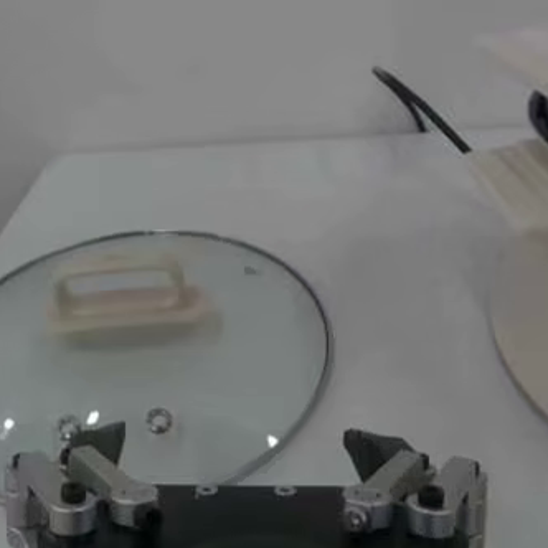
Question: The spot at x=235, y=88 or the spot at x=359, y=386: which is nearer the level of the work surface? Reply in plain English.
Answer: The one that's lower is the spot at x=359, y=386.

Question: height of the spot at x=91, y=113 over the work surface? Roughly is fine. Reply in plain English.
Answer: The spot at x=91, y=113 is 5 cm above the work surface.

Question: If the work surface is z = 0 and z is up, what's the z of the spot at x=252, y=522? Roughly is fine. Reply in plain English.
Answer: Relative to the work surface, the height of the spot at x=252, y=522 is 14 cm.

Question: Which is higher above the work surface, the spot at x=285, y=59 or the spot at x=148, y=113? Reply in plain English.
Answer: Of the spot at x=285, y=59 and the spot at x=148, y=113, the spot at x=285, y=59 is higher.

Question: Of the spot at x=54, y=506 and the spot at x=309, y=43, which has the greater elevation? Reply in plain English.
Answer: Of the spot at x=54, y=506 and the spot at x=309, y=43, the spot at x=54, y=506 is higher.

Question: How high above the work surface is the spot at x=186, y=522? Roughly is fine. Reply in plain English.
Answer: Relative to the work surface, the height of the spot at x=186, y=522 is 15 cm.

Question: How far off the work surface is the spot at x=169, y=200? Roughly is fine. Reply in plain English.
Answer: Relative to the work surface, the height of the spot at x=169, y=200 is 0 cm.

